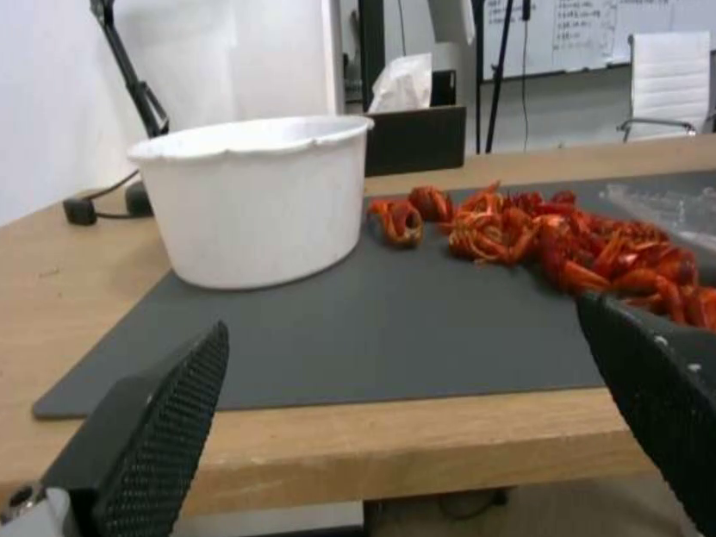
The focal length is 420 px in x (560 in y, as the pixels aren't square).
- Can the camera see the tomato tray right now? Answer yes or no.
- No.
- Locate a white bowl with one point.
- (x=252, y=197)
